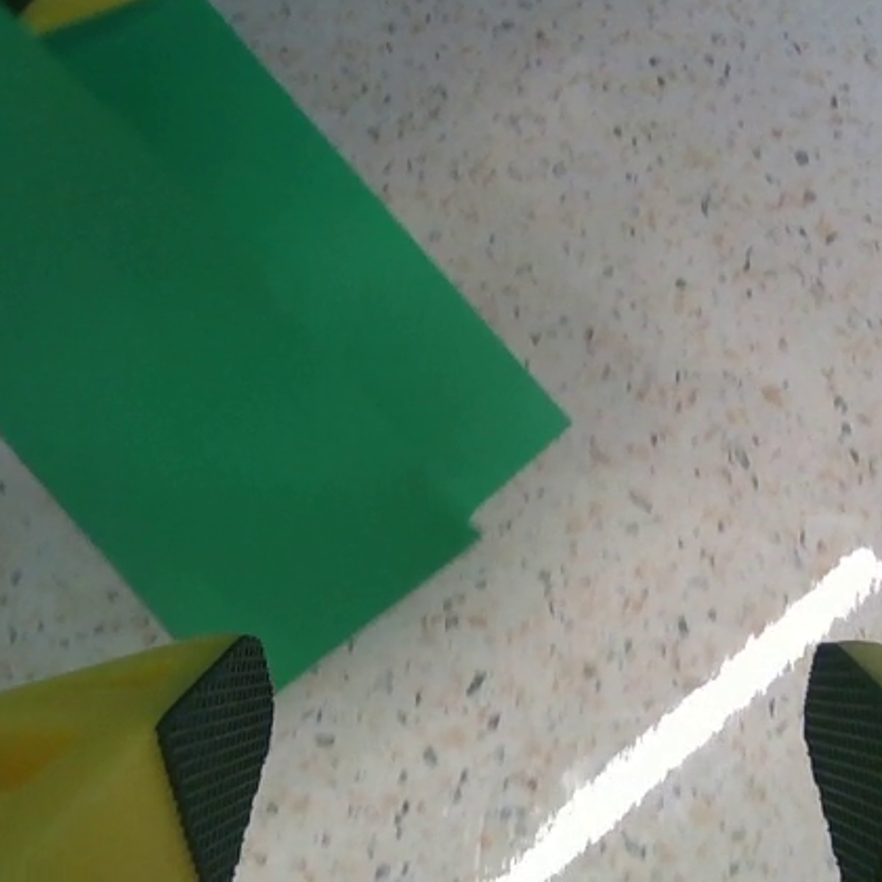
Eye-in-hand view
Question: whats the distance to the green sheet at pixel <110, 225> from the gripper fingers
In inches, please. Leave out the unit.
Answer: 3.4

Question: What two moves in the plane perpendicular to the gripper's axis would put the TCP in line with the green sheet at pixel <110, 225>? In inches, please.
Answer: 2.5 left, then 1.5 up

